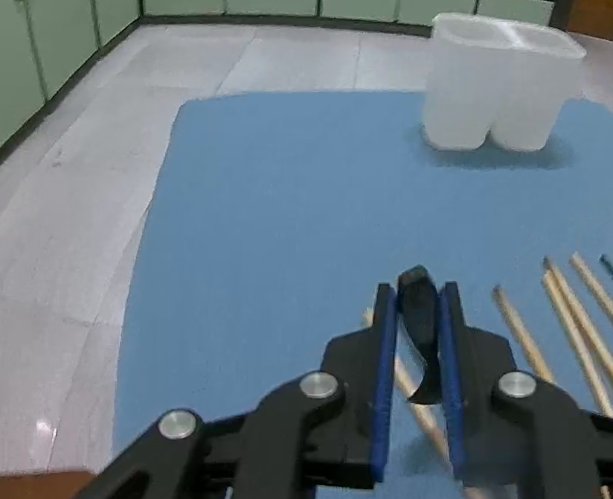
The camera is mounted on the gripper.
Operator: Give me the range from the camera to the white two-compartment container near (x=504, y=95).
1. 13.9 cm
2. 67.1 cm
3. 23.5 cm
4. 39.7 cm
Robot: 4. 39.7 cm
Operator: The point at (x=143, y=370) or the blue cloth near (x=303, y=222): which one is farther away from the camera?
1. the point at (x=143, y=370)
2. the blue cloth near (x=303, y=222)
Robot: 2. the blue cloth near (x=303, y=222)
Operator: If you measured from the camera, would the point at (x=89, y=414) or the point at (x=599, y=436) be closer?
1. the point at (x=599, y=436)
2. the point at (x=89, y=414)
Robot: 1. the point at (x=599, y=436)
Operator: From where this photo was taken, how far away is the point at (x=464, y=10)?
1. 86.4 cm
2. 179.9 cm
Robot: 2. 179.9 cm
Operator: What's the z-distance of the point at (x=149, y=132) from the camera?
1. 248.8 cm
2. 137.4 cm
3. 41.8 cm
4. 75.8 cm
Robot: 2. 137.4 cm
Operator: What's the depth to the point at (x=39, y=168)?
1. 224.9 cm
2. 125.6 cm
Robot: 2. 125.6 cm
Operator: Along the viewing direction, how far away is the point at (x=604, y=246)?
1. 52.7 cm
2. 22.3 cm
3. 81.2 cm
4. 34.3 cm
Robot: 4. 34.3 cm
